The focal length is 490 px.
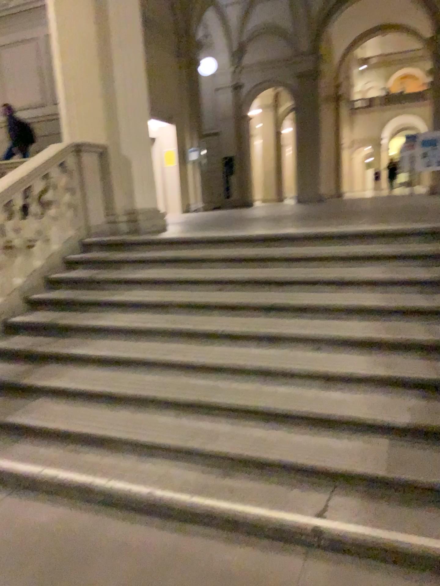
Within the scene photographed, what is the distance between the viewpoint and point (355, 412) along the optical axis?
2770 mm

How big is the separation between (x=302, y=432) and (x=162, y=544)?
93 cm

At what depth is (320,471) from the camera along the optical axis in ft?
8.49

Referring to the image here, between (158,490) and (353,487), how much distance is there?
1.03 metres

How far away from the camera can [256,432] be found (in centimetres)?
278

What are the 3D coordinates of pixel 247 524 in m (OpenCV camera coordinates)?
(0.14, 1.19, 2.44)

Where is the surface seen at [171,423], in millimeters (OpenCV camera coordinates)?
(-288, 836, 2967)

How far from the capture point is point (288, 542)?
2352 mm

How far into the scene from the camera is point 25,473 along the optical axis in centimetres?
294

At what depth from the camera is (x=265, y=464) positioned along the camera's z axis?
8.98 ft

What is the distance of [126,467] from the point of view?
112 inches

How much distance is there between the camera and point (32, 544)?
244cm

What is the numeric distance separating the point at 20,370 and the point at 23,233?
1.56 metres

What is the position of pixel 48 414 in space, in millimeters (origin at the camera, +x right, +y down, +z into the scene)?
(-1145, 857, 3258)

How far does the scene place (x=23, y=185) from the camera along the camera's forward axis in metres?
4.55

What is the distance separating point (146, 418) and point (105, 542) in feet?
2.51

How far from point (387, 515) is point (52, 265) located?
385 centimetres
